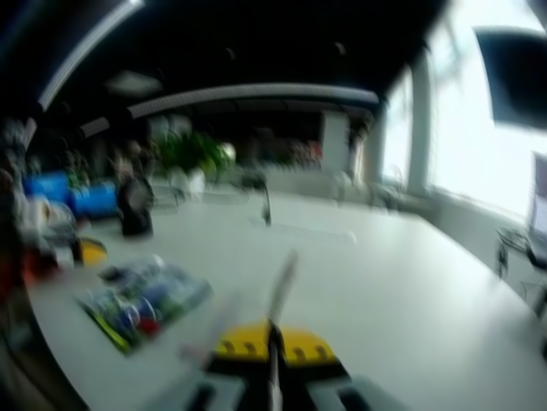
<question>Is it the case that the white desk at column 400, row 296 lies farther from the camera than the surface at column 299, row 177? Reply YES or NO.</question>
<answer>NO.</answer>
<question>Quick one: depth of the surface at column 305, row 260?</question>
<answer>Roughly 390 mm.</answer>
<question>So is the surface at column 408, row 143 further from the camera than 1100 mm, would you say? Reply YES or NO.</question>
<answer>YES.</answer>
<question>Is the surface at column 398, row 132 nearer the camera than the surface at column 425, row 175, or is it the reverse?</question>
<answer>The surface at column 425, row 175.</answer>
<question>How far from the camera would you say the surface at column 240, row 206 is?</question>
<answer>Roughly 792 mm.</answer>
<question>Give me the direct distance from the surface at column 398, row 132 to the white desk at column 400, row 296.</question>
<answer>Roughly 3407 mm.</answer>
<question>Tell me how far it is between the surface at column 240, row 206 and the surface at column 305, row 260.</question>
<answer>Roughly 453 mm.</answer>
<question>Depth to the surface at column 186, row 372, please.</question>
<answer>Roughly 131 mm.</answer>
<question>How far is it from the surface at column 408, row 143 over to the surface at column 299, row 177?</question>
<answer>Roughly 2183 mm.</answer>
